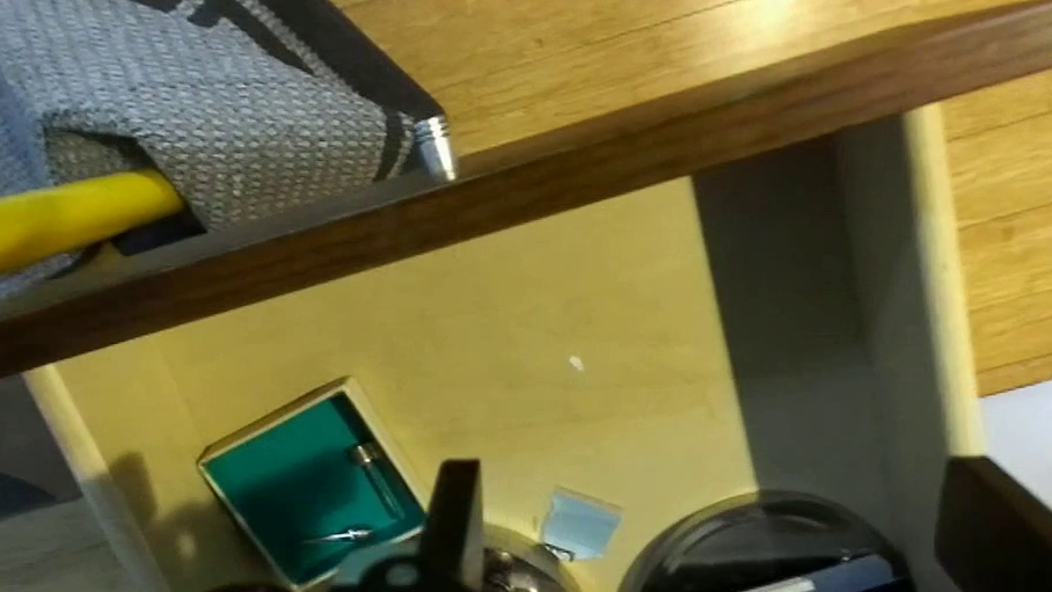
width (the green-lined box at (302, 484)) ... 2.7in
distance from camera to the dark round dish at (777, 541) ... 14.9in
